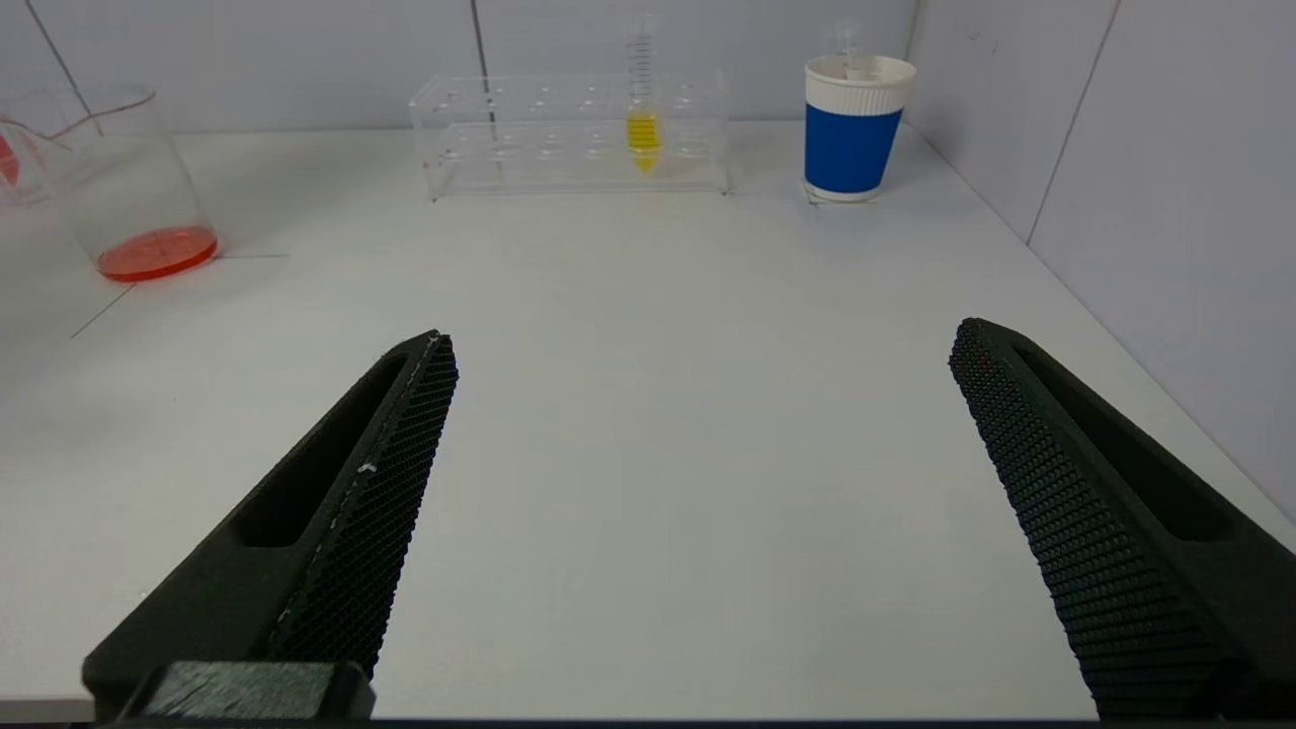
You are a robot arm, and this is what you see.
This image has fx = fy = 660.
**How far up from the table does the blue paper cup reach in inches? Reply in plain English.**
It stands 3.5 inches high.

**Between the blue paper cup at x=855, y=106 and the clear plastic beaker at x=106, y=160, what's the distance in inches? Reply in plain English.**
~18.4 inches

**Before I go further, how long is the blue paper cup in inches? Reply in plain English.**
It's 4.1 inches long.

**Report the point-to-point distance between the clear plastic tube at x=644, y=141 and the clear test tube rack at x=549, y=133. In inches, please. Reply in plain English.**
Best guess: 3.5 inches.

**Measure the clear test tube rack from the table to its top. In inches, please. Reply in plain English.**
It stands 2.0 inches high.

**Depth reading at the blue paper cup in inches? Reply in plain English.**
Depth: 17.8 inches.

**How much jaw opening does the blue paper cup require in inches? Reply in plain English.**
roughly 2.5 inches

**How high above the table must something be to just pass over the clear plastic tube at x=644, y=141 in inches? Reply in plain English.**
It reaches 3.2 inches.

